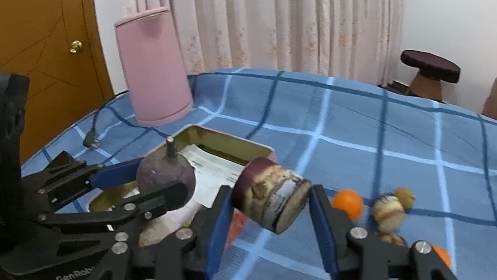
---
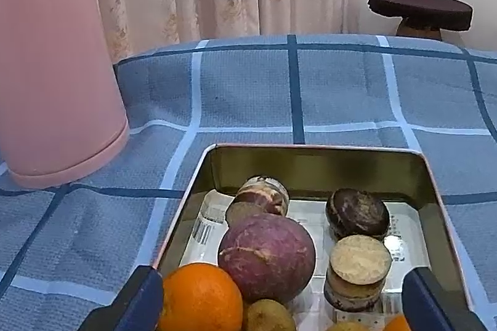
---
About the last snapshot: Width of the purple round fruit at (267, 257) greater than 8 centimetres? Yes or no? No
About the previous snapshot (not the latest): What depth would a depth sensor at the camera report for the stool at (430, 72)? About 150.3 centimetres
